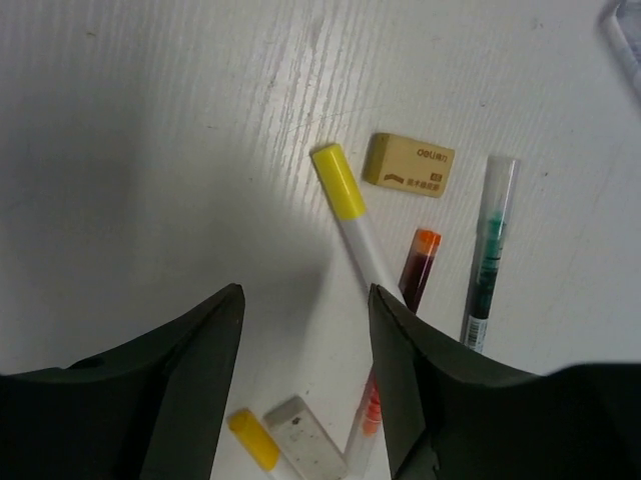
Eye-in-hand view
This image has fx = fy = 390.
[request] Tell me: the yellow-ended marker near (351,215) or the green pen near (488,255), which is nearer the camera?
[reply] yellow-ended marker
[request] Measure the width of the tan eraser near (408,165) from the image. I need it in centimeters. Round it. Number only.
[reply] 2
[request] How long would a straight line from the tan eraser near (408,165) to the orange-ended marker near (366,410) be? I need it in centimeters. Round it. Number only.
[reply] 13
[request] how far between the green pen near (488,255) and the yellow-ended marker near (351,215)
I need it in centimeters. Round it. Number only.
[reply] 8
[request] how far away is the small white block near (305,430) from the camera in this shot
I need it in centimeters. Round it. Number only.
[reply] 20
[request] I want to know how far the red pen near (419,265) is from the camera. I need it in centimeters. Round it. Number only.
[reply] 19
[request] Identify the one closer to the camera: the tan eraser near (408,165) or the orange-ended marker near (366,410).
[reply] tan eraser
